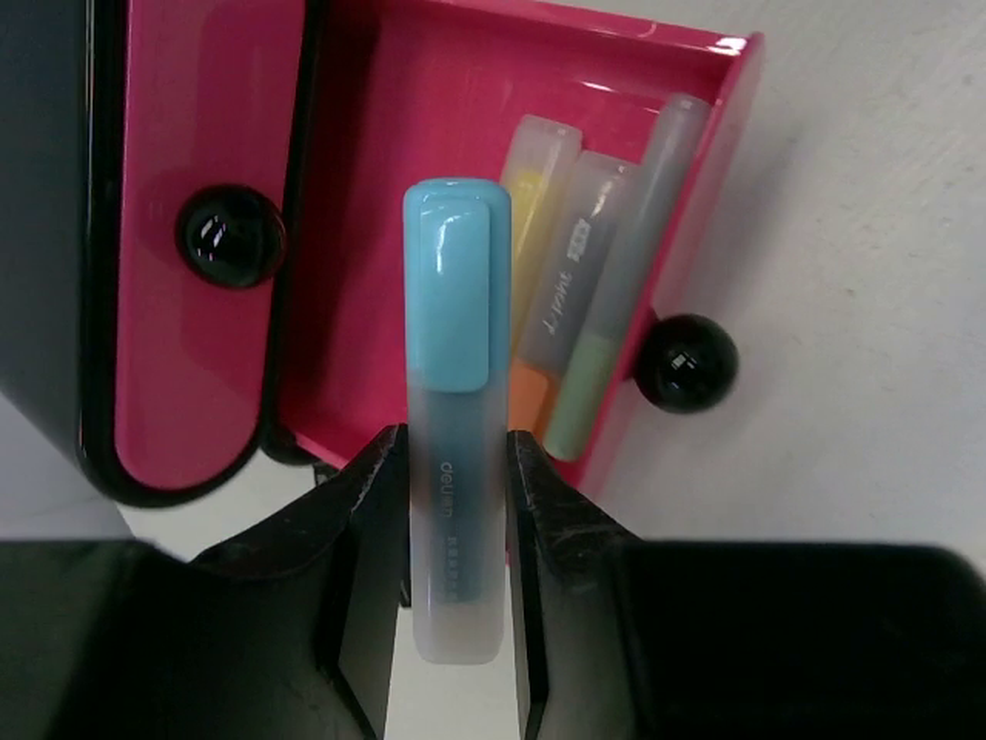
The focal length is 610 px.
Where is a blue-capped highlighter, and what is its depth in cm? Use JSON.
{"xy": [456, 219], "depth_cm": 12.7}
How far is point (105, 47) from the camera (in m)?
0.146
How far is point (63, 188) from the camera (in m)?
0.166
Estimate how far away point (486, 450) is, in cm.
14.5
